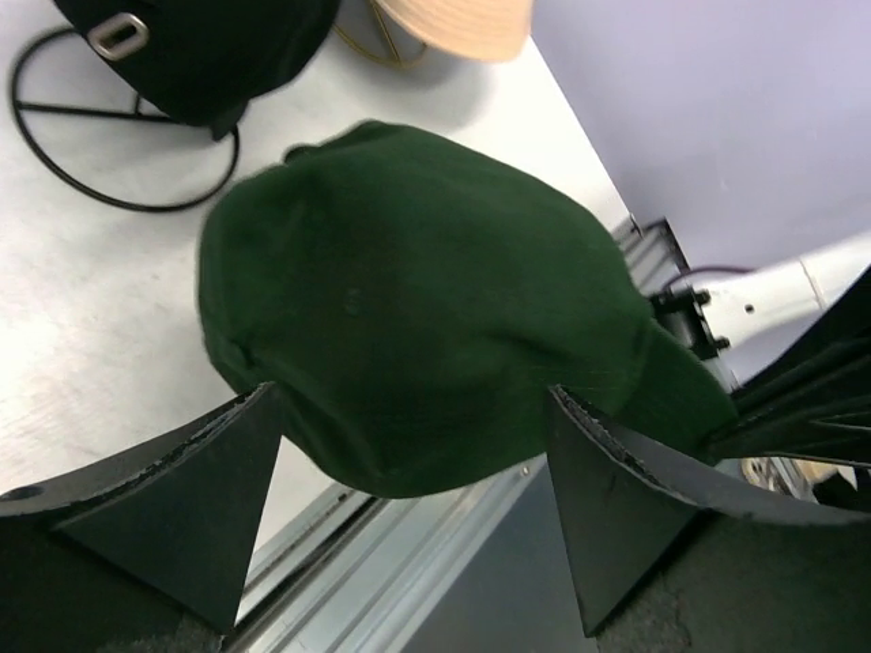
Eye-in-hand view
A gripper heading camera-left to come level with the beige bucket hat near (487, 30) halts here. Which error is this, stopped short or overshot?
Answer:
Overshot
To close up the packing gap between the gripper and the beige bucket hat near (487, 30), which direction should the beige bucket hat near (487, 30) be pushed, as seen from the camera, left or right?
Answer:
Left
